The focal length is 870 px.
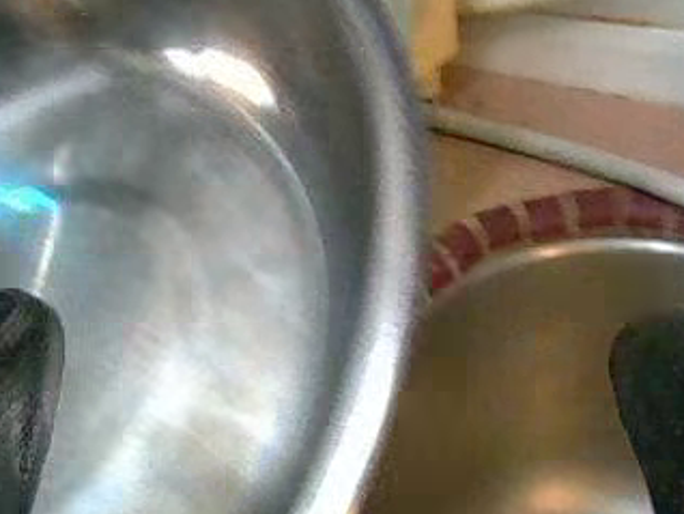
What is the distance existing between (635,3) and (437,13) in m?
0.087

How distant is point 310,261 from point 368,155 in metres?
0.029

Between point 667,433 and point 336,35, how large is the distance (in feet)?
0.219

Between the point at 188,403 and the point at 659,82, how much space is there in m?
0.328

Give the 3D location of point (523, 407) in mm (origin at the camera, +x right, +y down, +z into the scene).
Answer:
(75, 63, 368)

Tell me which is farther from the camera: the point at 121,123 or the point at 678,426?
the point at 121,123

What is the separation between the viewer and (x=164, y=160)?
16.0cm

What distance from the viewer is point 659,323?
0.320 ft

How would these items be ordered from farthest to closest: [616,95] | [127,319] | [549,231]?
[616,95]
[549,231]
[127,319]

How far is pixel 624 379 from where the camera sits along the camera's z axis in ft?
0.334

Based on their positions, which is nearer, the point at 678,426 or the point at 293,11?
the point at 678,426

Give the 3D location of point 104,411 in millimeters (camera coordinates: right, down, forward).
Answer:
(-41, 27, 146)

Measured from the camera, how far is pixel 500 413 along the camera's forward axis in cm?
36.5

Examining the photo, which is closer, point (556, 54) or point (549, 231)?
point (549, 231)

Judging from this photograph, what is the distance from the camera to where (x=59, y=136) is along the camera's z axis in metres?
0.173

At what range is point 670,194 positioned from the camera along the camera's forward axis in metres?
0.340

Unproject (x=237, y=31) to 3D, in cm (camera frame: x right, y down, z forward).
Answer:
(-1.8, -3.9, 14.9)

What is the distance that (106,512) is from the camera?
0.447ft

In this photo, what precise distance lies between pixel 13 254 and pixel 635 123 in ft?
1.001

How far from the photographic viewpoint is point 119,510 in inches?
5.34

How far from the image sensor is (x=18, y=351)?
3.32 inches

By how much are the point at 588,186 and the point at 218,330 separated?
0.838 ft

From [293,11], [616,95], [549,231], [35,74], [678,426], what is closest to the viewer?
[678,426]
